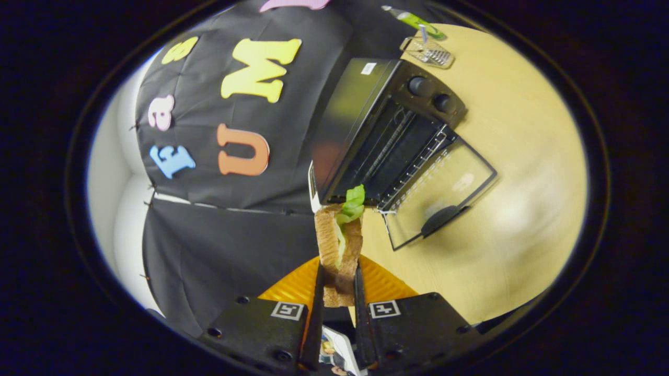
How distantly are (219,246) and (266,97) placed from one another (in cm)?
97.2

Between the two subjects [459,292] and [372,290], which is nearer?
[372,290]

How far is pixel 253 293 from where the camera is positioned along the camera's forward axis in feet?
2.446

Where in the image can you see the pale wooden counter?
(522, 156)

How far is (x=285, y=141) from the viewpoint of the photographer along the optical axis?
0.725 m

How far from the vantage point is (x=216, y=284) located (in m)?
0.686

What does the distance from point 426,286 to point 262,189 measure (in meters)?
0.951

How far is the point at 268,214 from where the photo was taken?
1030mm

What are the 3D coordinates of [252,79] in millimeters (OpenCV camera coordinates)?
(-355, -543, 474)

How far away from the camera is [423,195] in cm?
33.8

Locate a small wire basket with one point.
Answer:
(428, 52)

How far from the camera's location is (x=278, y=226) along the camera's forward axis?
3.326ft

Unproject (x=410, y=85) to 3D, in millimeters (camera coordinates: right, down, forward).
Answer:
(94, -165, 166)

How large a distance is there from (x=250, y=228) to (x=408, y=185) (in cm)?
95.3

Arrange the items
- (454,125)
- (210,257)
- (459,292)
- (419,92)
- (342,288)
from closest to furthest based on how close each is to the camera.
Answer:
(342,288)
(419,92)
(459,292)
(454,125)
(210,257)

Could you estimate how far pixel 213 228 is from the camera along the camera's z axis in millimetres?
861

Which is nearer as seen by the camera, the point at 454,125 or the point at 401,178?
the point at 454,125

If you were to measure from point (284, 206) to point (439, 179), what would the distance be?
37.17 inches

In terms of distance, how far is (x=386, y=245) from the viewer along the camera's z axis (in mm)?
431

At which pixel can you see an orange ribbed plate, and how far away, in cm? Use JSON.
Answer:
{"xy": [292, 284], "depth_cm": 9.1}
